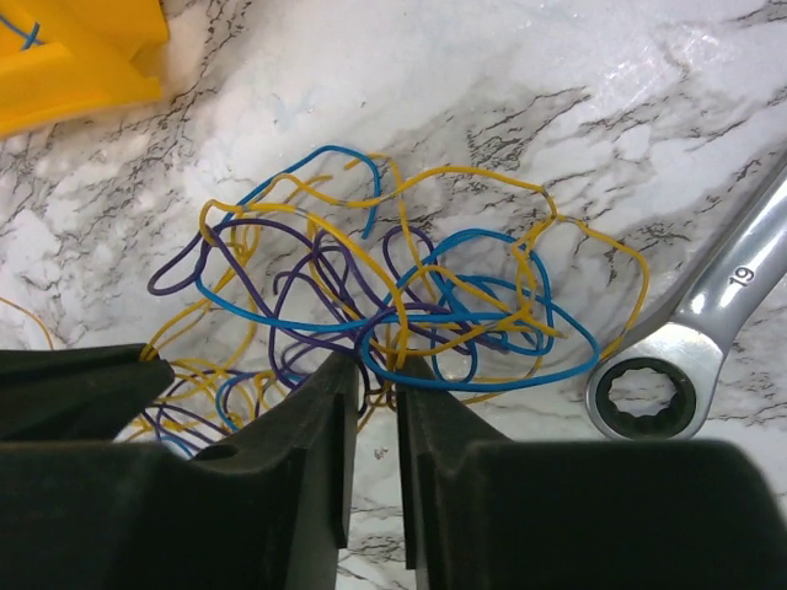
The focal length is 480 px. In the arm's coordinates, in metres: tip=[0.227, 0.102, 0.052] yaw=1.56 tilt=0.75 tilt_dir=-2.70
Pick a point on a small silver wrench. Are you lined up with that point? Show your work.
Small silver wrench: pixel (684, 338)
Where the gripper would land if lowered straight down: (410, 336)
Gap right in the picture ≈ 0.087 m
Gap up in the picture ≈ 0.008 m
Picture right, in the arm's axes = (cos(yaw), sin(yaw)) = (cos(1.56), sin(1.56)) = (0.011, 1.000)
Picture up, in the arm's axes = (-sin(yaw), cos(yaw)) = (-1.000, 0.011)
Move = gap right × picture right + gap up × picture up = 0.087 × (0.011, 1.000) + 0.008 × (-1.000, 0.011) = (-0.007, 0.087) m
New position = tip + move = (0.227, 0.102) + (-0.007, 0.087) = (0.220, 0.189) m
Distance to move = √((-0.007)² + 0.087²) = 0.087 m
Lined up (within 0.02 m)? 0.087 ≥ 0.02, so no
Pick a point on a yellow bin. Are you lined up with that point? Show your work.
Yellow bin: pixel (91, 60)
Where the gripper would land if lowered straight down: (410, 336)
Gap right in the picture ≈ -0.096 m
Gap up in the picture ≈ 0.094 m
Picture right, in the arm's axes = (cos(yaw), sin(yaw)) = (cos(1.56), sin(1.56)) = (0.011, 1.000)
Picture up, in the arm's axes = (-sin(yaw), cos(yaw)) = (-1.000, 0.011)
Move = gap right × picture right + gap up × picture up = -0.096 × (0.011, 1.000) + 0.094 × (-1.000, 0.011) = (-0.095, -0.095) m
New position = tip + move = (0.227, 0.102) + (-0.095, -0.095) = (0.132, 0.007) m
Distance to move = √((-0.095)² + (-0.095)²) = 0.134 m
Lined up (within 0.02 m)? 0.134 ≥ 0.02, so no
